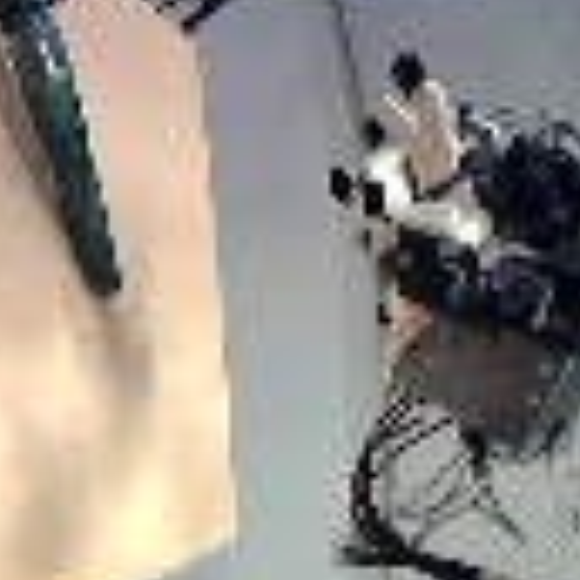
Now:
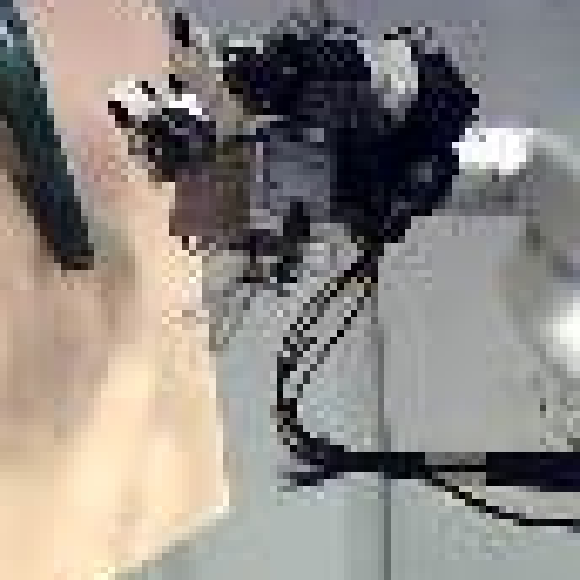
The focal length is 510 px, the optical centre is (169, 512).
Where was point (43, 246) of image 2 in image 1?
[74, 269]
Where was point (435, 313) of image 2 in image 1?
hidden
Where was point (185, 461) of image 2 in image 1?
[196, 484]
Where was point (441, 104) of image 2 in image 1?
moved
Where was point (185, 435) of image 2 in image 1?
[197, 458]
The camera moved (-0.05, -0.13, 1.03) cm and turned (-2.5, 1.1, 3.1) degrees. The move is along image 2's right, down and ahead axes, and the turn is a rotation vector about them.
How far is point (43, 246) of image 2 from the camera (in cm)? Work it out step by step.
Same point in image 1: (74, 269)
Lens distortion: too large to triangulate
Depth: about 41.6 cm
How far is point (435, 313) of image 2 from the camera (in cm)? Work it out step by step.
Same point in image 1: hidden, so can't triangulate
Depth: about 86.7 cm
